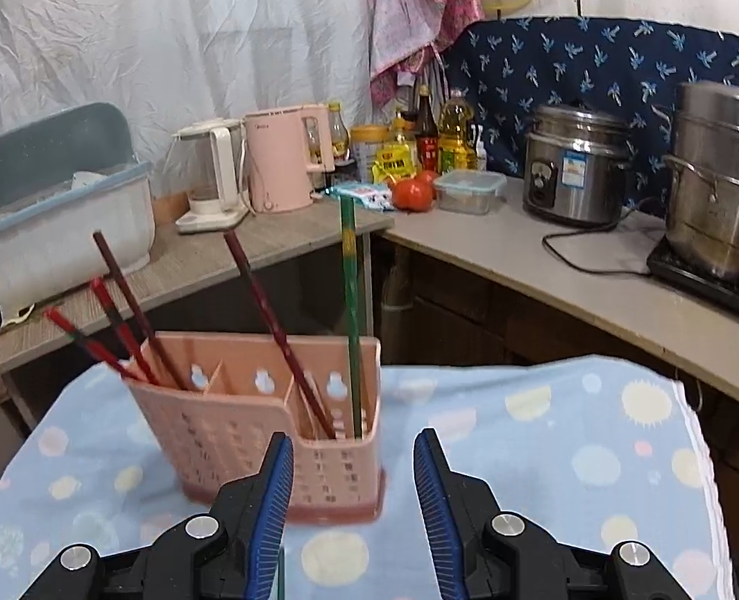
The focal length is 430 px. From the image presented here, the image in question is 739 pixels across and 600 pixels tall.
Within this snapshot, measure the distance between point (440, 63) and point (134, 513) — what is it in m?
1.385

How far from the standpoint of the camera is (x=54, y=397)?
0.571 metres

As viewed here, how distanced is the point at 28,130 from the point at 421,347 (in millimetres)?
1028

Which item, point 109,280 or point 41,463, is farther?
point 109,280

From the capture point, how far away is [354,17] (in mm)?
1045

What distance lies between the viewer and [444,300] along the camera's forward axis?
972mm

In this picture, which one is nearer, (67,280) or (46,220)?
(46,220)

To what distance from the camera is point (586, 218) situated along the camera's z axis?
2.769ft

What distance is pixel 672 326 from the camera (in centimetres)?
52.2

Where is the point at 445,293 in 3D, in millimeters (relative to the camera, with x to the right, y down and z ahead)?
(171, -17, 957)

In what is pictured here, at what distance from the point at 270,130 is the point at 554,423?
0.771 metres

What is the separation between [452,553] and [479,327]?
0.869 m

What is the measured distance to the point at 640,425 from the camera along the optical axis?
35.8cm

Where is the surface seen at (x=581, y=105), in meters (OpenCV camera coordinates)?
(0.480, -0.450, 0.825)

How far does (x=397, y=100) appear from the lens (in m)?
1.259

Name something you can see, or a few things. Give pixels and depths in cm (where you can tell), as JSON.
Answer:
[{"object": "spotted blue cloth", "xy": [592, 484], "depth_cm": 31.6}, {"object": "green chopstick", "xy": [352, 317]}, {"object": "pink utensil caddy", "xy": [252, 428], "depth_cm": 26.6}]

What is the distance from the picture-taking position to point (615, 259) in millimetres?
729

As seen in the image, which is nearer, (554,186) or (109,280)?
(109,280)
